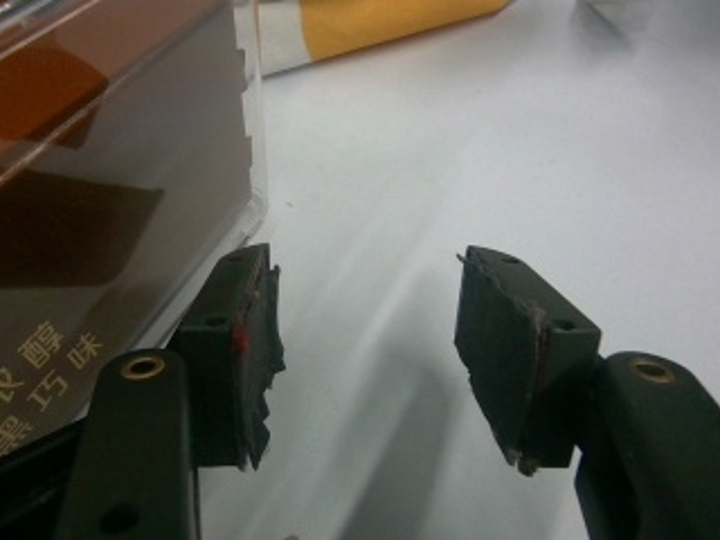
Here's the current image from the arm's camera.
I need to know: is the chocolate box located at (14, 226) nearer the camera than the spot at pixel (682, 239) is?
yes
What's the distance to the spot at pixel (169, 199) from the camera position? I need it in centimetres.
about 9.5 cm
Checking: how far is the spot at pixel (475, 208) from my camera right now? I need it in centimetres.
about 15.0 cm
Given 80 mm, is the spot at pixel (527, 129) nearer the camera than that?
no
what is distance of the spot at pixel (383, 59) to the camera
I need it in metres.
about 0.186 m
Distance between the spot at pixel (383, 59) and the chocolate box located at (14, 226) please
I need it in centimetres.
about 15.3 cm
